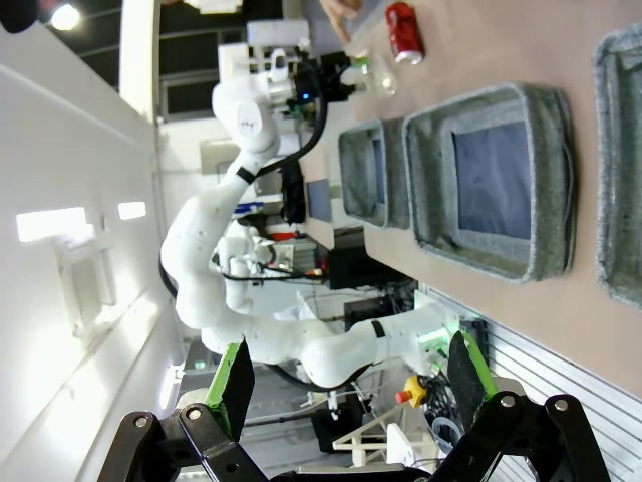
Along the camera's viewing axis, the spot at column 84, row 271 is 260.2 cm out.
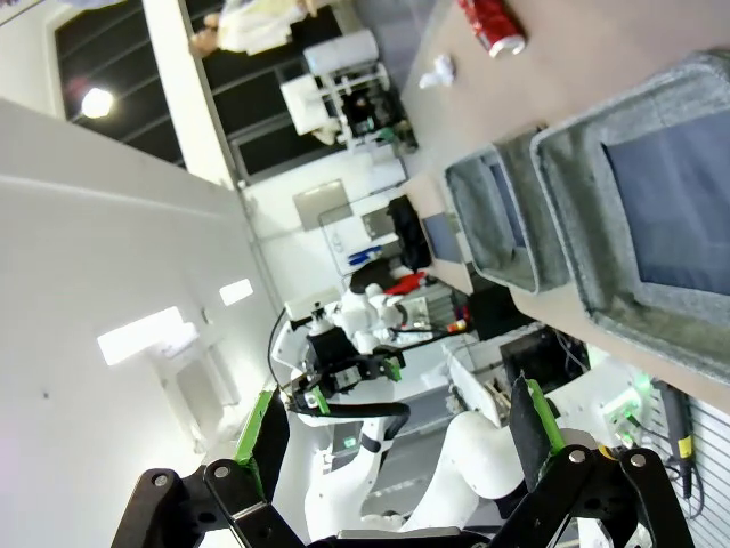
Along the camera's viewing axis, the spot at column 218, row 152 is 552.9 cm out.
